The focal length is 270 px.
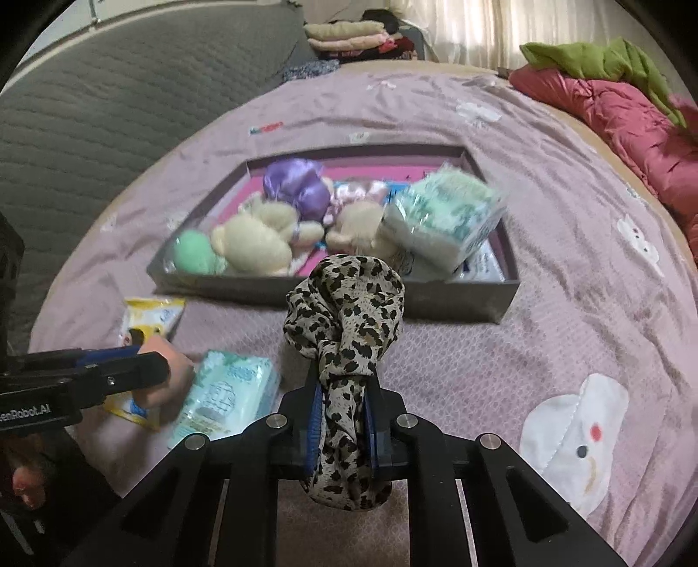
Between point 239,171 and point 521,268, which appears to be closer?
point 521,268

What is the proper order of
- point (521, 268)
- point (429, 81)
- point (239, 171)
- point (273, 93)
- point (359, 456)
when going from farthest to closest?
point (273, 93)
point (429, 81)
point (239, 171)
point (521, 268)
point (359, 456)

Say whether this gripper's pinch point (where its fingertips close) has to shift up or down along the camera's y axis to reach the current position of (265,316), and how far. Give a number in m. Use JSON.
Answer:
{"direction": "up", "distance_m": 0.024}

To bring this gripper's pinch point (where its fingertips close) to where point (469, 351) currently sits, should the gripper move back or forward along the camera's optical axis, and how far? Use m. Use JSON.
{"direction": "forward", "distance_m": 0.019}

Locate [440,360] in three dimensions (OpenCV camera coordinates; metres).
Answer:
(0.057, 0.037, 0.150)

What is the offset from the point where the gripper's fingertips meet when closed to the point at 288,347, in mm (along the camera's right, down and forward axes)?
(-37, -5, 42)

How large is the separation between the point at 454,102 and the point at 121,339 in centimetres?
66.8

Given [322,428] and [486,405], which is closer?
[322,428]

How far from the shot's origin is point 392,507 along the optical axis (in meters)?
0.107

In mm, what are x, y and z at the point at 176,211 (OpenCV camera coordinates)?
(-246, -128, 324)

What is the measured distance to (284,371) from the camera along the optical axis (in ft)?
0.535

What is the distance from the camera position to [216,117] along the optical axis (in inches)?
27.80

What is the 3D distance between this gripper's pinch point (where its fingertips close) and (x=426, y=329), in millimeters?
61

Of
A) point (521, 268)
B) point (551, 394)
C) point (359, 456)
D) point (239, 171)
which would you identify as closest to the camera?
point (359, 456)

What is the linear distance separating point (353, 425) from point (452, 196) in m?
0.130

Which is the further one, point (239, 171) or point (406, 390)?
point (239, 171)

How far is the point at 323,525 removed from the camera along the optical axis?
4.10 inches

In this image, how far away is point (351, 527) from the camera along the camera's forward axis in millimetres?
102

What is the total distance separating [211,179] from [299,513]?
441 millimetres

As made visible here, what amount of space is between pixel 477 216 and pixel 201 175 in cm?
44.1

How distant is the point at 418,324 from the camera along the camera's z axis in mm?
163

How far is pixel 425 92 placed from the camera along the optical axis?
0.481m

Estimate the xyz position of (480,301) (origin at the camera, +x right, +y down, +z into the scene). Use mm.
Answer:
(81, 2, 147)

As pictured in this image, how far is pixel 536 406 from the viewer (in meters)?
0.118

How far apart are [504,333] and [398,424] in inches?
4.49

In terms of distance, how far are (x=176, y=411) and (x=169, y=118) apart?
83.8 centimetres

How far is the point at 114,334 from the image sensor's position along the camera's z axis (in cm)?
20.3
